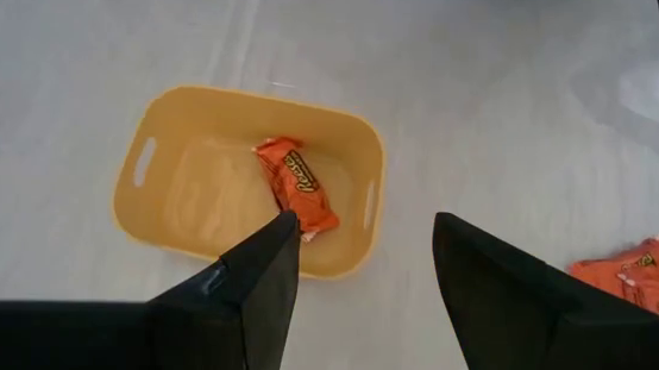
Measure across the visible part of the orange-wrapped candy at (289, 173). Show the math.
True span ≈ 7.2 cm
Edges: (273, 139), (318, 232)
Span in the image = √((318 - 273)² + (232 - 139)²) = 103 px
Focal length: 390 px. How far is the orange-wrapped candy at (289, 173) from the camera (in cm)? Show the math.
Distance from the camera = focal length · true span / span in the image = 390 · 7.2 / 103 = 27.3 cm
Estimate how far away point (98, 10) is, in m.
0.341
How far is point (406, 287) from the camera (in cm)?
26.9
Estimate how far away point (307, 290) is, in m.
0.265
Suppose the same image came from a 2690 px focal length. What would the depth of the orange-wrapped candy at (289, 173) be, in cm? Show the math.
Distance from the camera = focal length · true span / span in the image = 2690 · 7.2 / 103 = 188.0 cm
